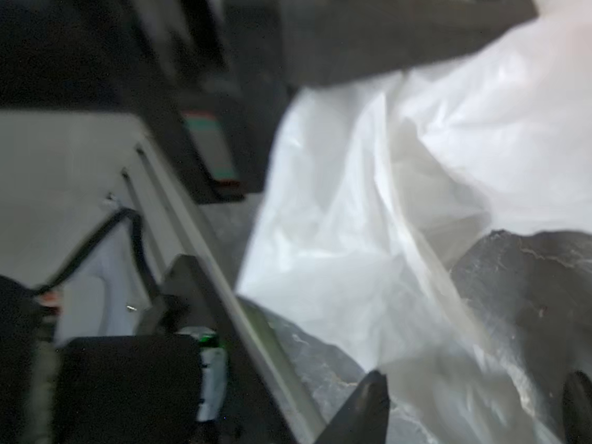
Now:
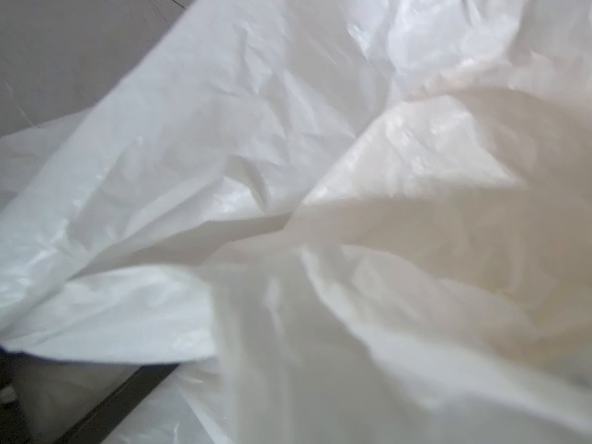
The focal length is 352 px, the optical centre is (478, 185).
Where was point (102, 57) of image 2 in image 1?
out of view
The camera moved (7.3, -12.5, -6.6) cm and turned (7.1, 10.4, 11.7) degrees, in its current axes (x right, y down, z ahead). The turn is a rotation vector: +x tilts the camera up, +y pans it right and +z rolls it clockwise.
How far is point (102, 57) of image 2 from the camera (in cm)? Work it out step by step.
Match in image 1: out of view, so can't triangulate
Estimated depth ≈ 41.0 cm
